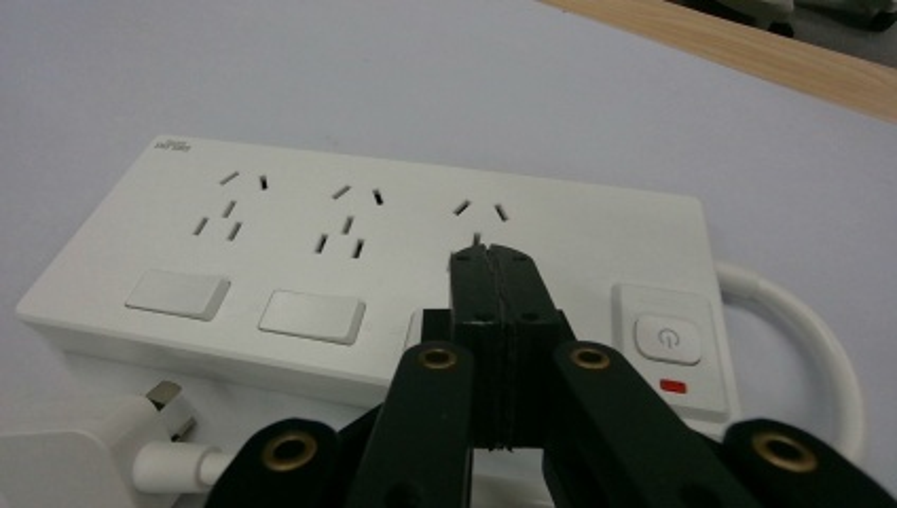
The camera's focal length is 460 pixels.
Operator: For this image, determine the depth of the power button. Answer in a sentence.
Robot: The distance between the lens and the power button is 12.8 cm.
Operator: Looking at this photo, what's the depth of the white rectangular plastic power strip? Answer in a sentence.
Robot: The distance between the lens and the white rectangular plastic power strip is 14.6 cm.
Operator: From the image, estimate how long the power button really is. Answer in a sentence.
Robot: The maximum extent of the power button is roughly 1.8 cm.
